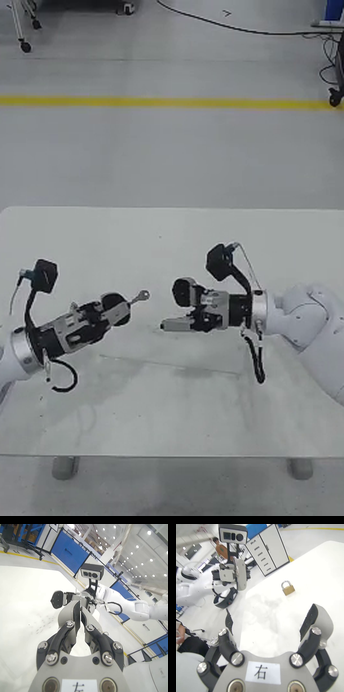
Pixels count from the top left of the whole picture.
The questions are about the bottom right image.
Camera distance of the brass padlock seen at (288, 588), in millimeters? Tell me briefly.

In this image, the depth of the brass padlock seen at (288, 588) is roughly 314 millimeters.

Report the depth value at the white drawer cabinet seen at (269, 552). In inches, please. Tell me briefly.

From the lens, the white drawer cabinet seen at (269, 552) is about 68.1 inches away.

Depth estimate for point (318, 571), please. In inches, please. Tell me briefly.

Point (318, 571) sits 11.9 inches from the camera.

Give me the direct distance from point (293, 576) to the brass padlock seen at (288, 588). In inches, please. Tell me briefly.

Measured point to point, point (293, 576) and the brass padlock seen at (288, 588) are 4.4 inches apart.

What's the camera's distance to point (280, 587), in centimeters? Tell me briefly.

Looking through the camera, point (280, 587) is about 38.7 centimeters away.

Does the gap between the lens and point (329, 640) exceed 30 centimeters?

No.

